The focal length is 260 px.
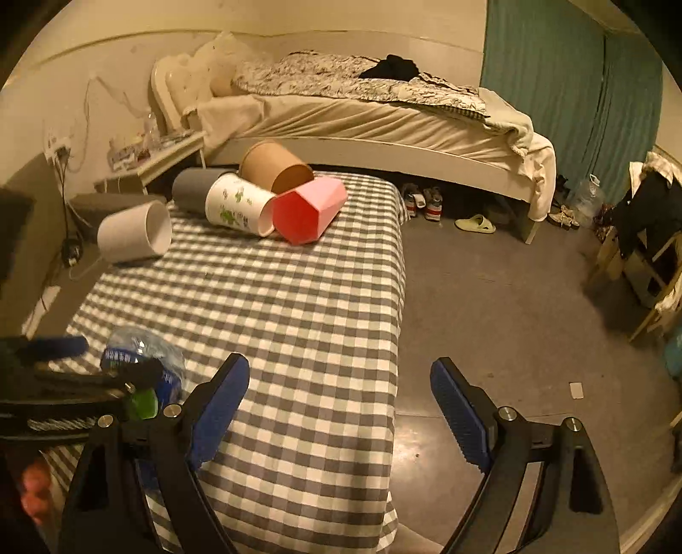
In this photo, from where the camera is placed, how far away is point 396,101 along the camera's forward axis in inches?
36.20

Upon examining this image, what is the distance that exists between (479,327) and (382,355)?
80.4 cm

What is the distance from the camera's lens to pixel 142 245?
9.93 inches

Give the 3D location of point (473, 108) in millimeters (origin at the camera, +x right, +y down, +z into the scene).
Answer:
(562, -751, 817)

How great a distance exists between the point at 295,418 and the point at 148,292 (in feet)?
0.732

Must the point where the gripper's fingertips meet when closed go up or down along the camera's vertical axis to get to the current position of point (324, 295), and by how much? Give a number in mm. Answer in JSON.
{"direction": "up", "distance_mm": 28}

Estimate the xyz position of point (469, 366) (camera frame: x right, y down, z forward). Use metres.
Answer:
(0.417, 0.258, 0.746)

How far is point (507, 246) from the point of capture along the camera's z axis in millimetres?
1191

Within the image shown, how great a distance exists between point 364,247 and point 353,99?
1022 mm

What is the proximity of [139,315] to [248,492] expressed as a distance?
0.212 metres

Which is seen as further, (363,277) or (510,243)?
(510,243)

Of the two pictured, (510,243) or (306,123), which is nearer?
(306,123)

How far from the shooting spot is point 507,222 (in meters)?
1.318

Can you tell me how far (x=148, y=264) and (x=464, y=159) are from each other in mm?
1200

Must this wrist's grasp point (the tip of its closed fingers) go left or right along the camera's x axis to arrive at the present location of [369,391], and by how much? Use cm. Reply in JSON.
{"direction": "right", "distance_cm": 2.1}

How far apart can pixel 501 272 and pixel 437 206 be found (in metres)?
0.472

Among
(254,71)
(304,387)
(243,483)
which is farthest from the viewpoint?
(254,71)

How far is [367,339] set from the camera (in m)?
0.220

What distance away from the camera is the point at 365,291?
0.843 ft

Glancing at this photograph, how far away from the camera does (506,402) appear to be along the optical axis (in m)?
0.651

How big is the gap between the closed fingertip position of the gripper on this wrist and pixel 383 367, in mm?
85

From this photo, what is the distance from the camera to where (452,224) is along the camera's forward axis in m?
1.287

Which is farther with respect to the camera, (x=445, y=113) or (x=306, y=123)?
(x=306, y=123)

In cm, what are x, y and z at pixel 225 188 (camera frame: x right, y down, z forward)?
(-14.0, -11.9, 28.3)

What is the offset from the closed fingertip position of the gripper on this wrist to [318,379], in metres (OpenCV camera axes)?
(-0.018, 0.036, 0.065)

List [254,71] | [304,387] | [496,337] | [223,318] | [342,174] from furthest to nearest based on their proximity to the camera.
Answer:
[254,71] → [496,337] → [342,174] → [223,318] → [304,387]

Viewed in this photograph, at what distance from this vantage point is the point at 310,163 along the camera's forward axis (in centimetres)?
113.1
